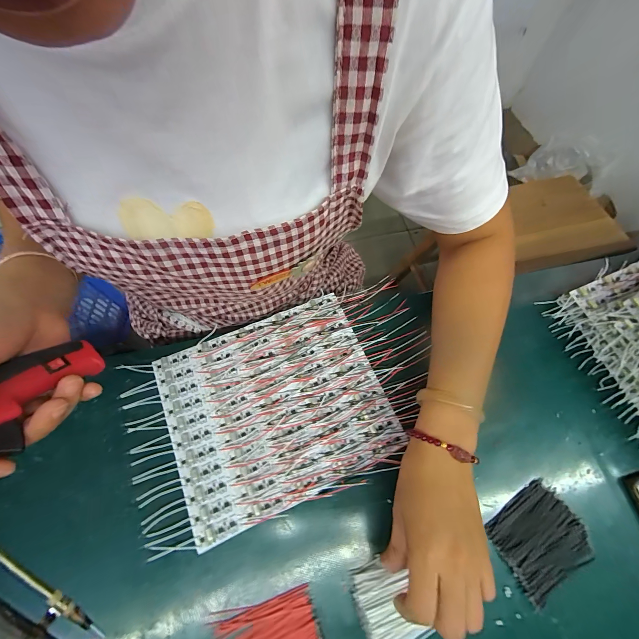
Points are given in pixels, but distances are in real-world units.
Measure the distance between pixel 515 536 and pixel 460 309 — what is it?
0.230 metres

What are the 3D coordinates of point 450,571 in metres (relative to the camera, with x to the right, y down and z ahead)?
(0.094, 0.181, 0.202)

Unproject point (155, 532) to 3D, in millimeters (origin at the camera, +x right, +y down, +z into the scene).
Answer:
(-154, 200, 264)

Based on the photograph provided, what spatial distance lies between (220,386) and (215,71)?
10.74 inches

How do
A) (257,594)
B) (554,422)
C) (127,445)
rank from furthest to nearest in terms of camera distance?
(554,422) > (127,445) > (257,594)

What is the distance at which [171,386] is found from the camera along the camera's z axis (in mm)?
317

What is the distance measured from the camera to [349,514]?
0.936ft

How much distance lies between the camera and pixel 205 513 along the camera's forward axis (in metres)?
0.274

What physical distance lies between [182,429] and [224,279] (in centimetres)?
17.5

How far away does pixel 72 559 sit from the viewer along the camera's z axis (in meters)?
0.250

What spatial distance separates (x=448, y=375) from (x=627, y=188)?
1628 millimetres

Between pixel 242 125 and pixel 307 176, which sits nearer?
pixel 242 125

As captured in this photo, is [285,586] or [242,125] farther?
[285,586]

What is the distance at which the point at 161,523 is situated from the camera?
0.881 ft

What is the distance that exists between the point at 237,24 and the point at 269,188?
7.9cm

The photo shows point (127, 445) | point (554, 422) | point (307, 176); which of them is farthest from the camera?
point (554, 422)

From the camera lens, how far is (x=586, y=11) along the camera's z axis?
1.174 meters

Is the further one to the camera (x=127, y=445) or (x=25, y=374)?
(x=127, y=445)

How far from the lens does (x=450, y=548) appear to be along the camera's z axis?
204 mm

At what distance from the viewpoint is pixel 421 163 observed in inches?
8.91

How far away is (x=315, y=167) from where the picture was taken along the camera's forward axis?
0.656 ft

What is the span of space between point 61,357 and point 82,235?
4.04 inches

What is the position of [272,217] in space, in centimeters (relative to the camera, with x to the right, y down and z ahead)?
(-3.4, -7.5, 20.7)
